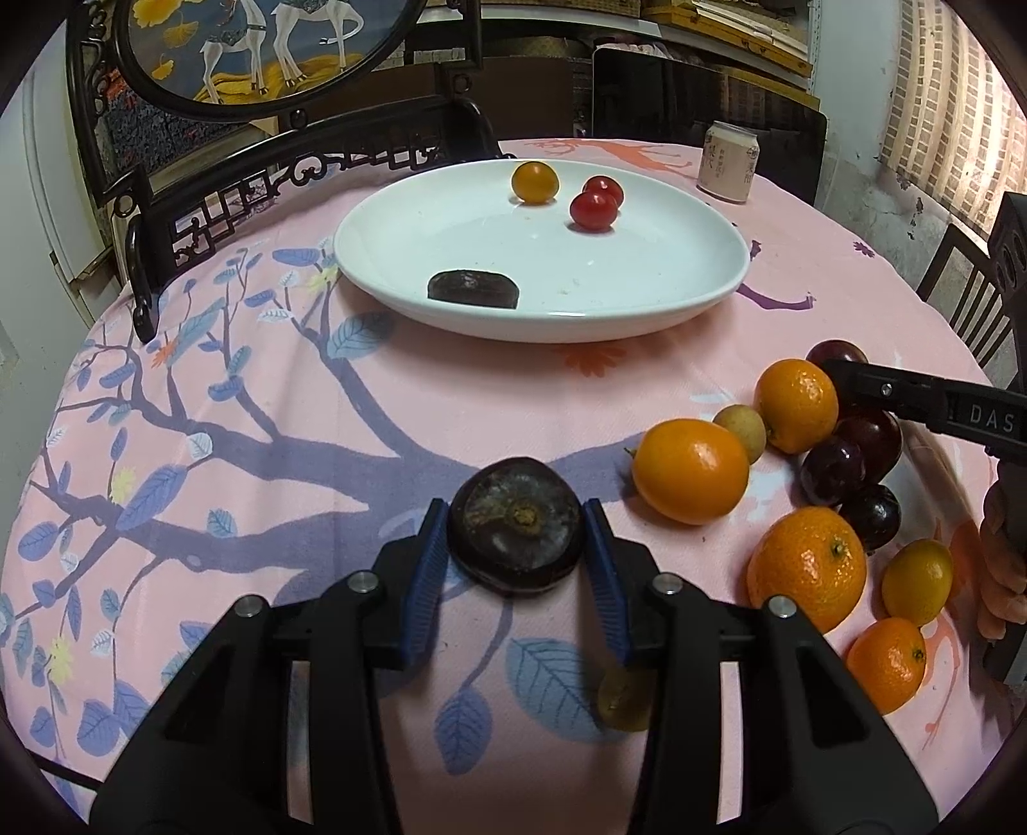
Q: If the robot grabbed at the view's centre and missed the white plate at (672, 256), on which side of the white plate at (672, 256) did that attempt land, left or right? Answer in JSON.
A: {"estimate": "left"}
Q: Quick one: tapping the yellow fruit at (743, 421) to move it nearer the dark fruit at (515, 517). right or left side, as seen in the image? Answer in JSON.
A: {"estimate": "right"}
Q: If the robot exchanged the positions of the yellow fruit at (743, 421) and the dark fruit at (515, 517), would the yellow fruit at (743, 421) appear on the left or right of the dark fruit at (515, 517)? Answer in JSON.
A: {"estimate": "left"}
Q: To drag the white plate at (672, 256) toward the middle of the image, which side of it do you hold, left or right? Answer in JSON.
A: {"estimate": "left"}
